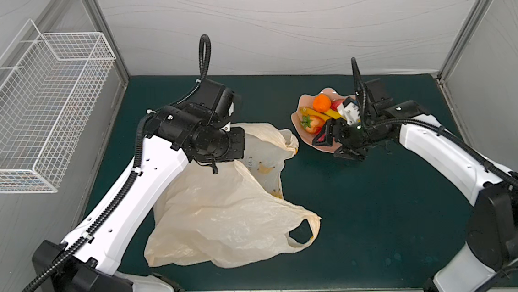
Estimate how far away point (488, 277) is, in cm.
54.8
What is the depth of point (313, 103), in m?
1.11
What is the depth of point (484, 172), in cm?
49.5
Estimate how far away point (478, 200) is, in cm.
47.1
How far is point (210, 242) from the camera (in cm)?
73.5
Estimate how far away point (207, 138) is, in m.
0.54
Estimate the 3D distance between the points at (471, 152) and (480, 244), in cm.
13.5
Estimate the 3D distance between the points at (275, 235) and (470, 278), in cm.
36.6
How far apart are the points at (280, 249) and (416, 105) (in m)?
0.42
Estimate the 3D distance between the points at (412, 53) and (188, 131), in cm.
96.7
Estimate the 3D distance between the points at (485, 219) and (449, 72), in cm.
90.0
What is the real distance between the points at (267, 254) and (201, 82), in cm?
40.8
